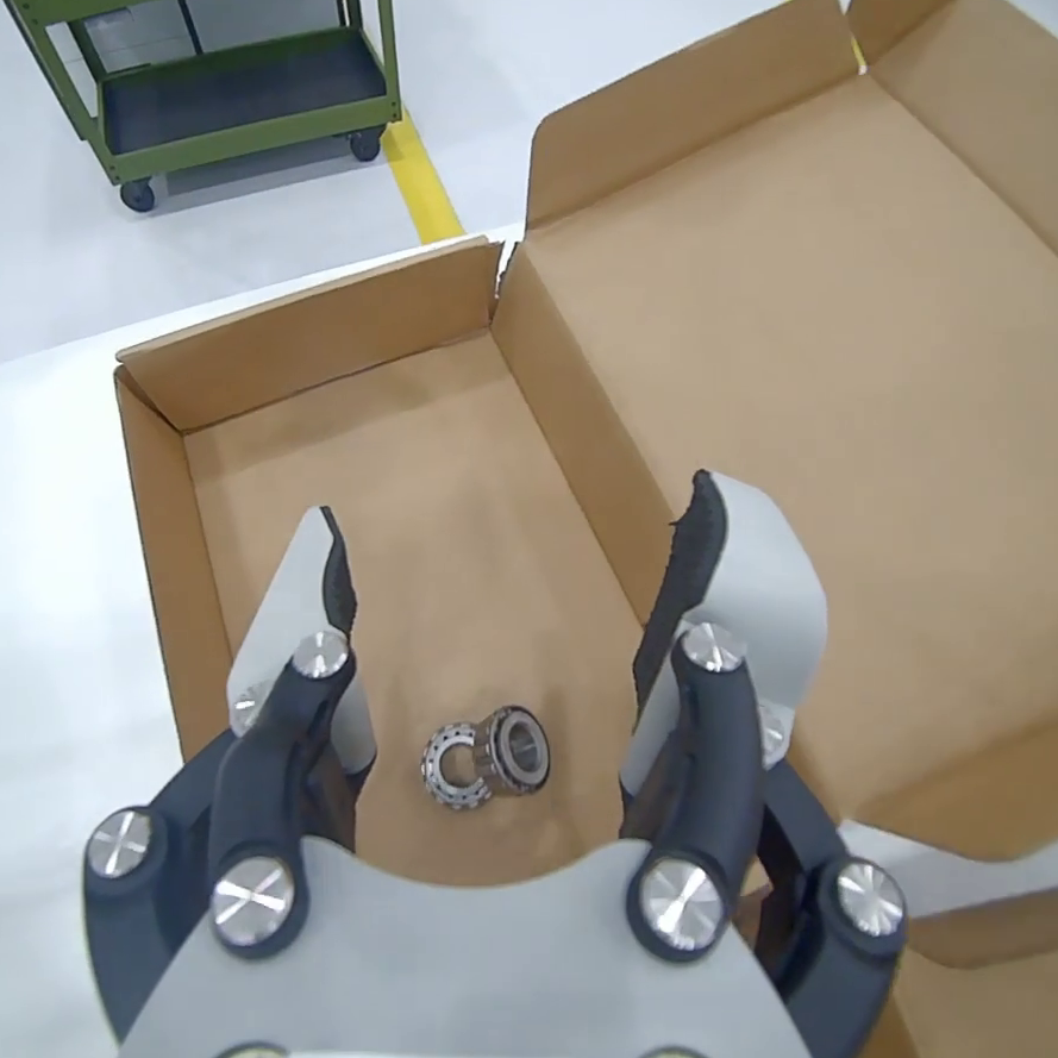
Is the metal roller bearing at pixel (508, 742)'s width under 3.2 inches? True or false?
true
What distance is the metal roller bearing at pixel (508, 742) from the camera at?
about 9.7 inches
